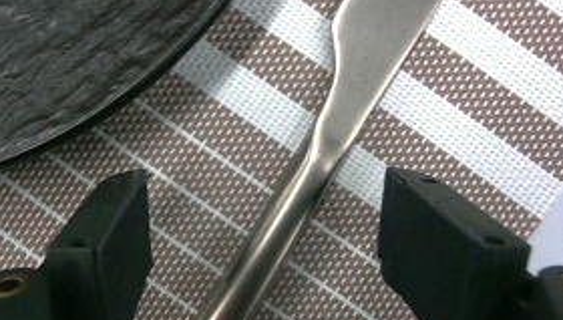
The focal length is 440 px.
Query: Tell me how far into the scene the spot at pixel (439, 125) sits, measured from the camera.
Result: About 4.9in
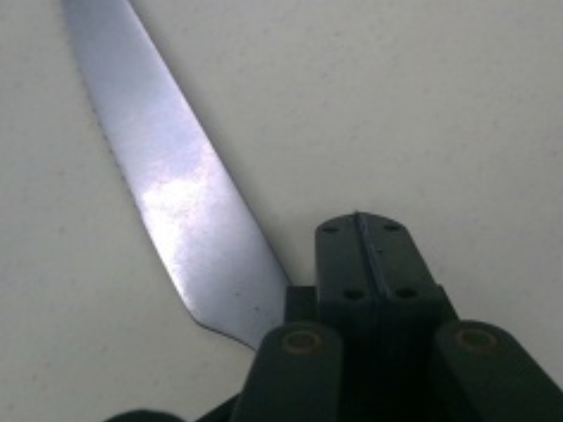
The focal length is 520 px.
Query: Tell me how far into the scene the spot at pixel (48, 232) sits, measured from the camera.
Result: About 4.7in
